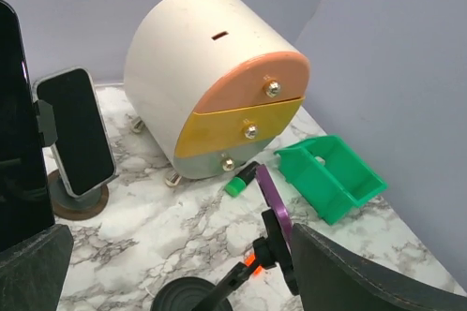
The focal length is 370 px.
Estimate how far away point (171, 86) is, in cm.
48.0
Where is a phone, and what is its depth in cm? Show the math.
Position in the image: (82, 153)
Edge pixels: (60, 74), (93, 189)
Size in pixels = √((93 − 60)² + (189 − 74)²) = 120 px
Real size ≈ 14.6 cm
Distance = focal length × real size / size in pixels = 370 × 14.6 / 120 = 45.0 cm
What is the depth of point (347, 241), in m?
0.668
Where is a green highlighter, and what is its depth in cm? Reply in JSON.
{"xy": [243, 179], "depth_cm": 64.9}
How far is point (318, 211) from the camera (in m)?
0.683
